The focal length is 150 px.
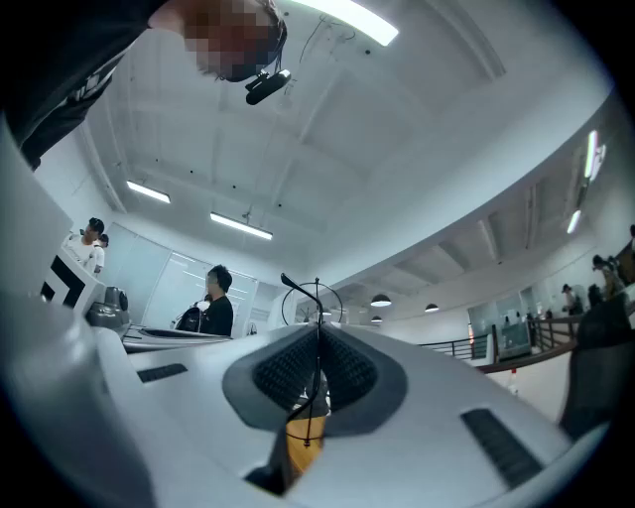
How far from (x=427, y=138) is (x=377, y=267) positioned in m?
1.819

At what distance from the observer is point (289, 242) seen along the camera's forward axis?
3.820 metres

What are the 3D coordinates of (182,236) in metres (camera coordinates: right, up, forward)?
(-3.110, 0.315, 2.614)

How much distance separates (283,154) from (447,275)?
237.05 inches

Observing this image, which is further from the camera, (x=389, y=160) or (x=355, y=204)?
(x=355, y=204)

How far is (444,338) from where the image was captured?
12.164 feet

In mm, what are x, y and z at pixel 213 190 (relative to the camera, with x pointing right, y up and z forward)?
(-2164, 1204, 2510)

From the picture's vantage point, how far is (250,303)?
296.7 cm

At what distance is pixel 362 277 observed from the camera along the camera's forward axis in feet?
6.793

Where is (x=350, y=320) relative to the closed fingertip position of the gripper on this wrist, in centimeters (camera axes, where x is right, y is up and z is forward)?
(118.6, -277.1, 550.7)

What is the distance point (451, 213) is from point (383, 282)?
14.806ft

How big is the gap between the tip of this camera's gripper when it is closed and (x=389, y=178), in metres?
2.364

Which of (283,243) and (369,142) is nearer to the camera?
(369,142)

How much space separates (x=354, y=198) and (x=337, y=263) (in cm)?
124.1

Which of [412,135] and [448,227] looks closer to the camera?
[448,227]

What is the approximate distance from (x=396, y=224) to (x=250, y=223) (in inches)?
120.67

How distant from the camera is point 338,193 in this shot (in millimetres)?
2720

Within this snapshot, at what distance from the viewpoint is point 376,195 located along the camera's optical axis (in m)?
2.109

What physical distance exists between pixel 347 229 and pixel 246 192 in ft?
7.163

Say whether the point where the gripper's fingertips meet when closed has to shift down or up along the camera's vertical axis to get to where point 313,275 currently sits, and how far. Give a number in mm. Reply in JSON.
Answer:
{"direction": "down", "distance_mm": 498}

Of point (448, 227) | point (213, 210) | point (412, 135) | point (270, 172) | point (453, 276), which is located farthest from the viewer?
point (453, 276)

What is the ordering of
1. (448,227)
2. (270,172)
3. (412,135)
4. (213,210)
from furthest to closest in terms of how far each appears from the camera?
1. (213,210)
2. (270,172)
3. (412,135)
4. (448,227)

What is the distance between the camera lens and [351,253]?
223.9cm

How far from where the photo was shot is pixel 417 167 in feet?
4.936

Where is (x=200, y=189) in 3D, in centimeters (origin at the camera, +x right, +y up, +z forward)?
(-252.9, 129.8, 250.4)

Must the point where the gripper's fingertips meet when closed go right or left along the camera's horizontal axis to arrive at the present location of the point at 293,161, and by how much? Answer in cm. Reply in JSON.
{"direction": "left", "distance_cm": 46.2}

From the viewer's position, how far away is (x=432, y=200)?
4.100 feet
